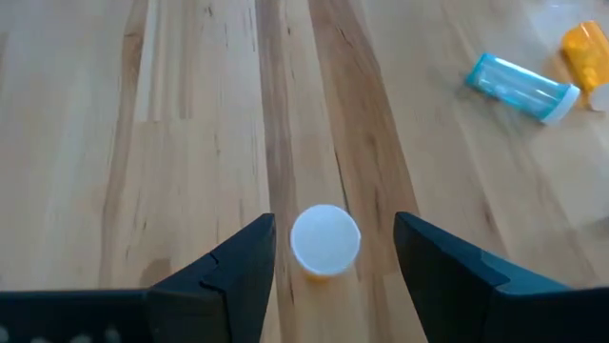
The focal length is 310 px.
[request] To approach the yellow bottle at pixel x=584, y=39 from its side facing toward the gripper, should you come in from the right or left, in the camera's view?
Options: right | left
[reply] left
[request] If the two objects switched spots, which would shift right in the camera's view, the white cap at pixel x=324, y=236 or the yellow bottle at pixel x=584, y=39?
Options: the yellow bottle | the white cap
[reply] the white cap
[request] Rebuilding this photo as paper cutout layers, should the white cap at pixel x=324, y=236 be placed behind the yellow bottle at pixel x=584, y=39?
Options: yes | no
[reply] no
